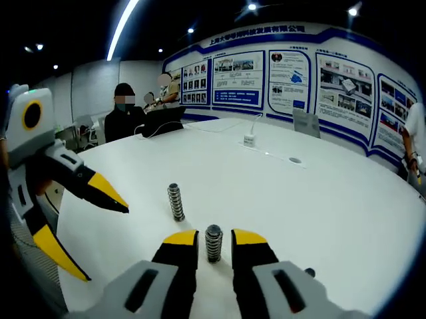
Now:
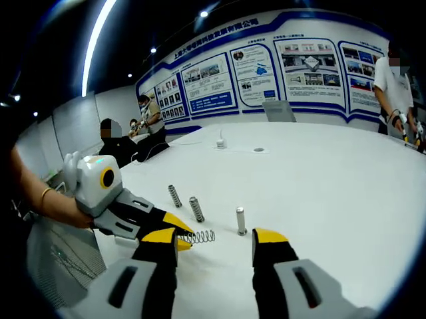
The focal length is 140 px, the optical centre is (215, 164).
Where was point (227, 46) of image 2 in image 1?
[267, 45]
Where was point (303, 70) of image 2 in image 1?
[338, 91]
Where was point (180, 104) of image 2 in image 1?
[204, 91]
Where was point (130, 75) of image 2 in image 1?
[160, 50]
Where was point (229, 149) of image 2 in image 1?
[257, 149]
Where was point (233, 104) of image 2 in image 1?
[258, 105]
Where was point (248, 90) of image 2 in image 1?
[278, 95]
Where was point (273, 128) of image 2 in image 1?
[304, 140]
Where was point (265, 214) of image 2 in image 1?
[312, 265]
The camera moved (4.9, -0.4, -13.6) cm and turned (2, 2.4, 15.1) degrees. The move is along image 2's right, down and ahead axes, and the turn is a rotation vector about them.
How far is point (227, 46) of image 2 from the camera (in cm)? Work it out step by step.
Match in image 1: (267, 45)
Lens distortion: too large to triangulate
Depth ≈ 176.9 cm
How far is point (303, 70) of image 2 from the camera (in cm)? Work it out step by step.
Match in image 1: (338, 91)
Lens distortion: too large to triangulate
Depth ≈ 136.2 cm
